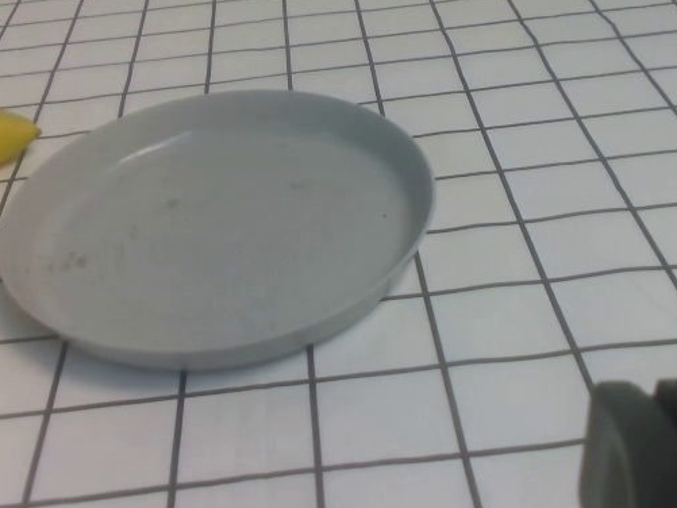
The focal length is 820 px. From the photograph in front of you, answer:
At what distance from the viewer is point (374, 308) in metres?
0.33

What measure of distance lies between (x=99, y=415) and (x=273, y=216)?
0.12 meters

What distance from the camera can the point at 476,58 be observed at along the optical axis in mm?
487

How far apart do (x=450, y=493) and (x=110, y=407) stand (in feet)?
0.41

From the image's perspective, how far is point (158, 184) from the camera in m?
0.40

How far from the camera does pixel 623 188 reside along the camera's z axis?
376mm

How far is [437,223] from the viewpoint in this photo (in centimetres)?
36.6

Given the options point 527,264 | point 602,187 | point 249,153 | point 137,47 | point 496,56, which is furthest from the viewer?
point 137,47

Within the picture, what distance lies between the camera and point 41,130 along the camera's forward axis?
43.9 cm

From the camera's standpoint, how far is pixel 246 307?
325 millimetres

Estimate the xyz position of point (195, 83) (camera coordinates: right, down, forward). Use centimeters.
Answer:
(-8.4, -10.1, 49.0)

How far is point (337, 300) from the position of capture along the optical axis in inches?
12.77

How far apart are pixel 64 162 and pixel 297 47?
18.3 cm

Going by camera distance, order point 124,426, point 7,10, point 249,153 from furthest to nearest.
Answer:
1. point 7,10
2. point 249,153
3. point 124,426

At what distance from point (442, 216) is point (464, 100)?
106 millimetres

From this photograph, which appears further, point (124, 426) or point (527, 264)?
point (527, 264)

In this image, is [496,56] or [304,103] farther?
[496,56]

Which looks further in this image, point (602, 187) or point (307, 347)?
point (602, 187)

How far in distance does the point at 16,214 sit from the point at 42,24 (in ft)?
0.86

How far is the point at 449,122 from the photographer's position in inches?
17.07

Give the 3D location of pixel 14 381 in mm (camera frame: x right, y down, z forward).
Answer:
(-122, 48, 309)

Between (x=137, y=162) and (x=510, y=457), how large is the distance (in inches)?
9.49

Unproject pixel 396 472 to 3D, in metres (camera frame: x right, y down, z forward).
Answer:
(0.019, 0.071, 0.264)
